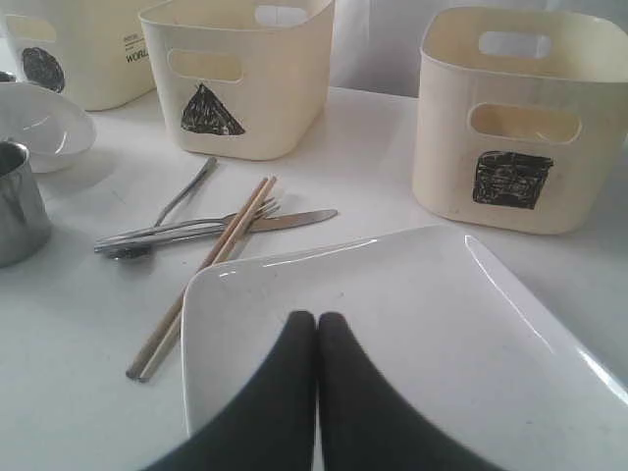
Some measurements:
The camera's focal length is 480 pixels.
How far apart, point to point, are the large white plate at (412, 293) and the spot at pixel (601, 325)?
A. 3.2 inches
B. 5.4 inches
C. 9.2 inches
B

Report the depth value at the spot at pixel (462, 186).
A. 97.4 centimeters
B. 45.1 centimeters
B

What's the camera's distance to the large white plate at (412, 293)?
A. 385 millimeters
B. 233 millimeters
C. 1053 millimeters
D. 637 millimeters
A

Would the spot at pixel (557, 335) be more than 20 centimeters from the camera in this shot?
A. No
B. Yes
B

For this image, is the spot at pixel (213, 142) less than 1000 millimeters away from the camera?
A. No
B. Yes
B

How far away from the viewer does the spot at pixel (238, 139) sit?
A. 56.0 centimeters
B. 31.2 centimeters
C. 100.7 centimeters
A

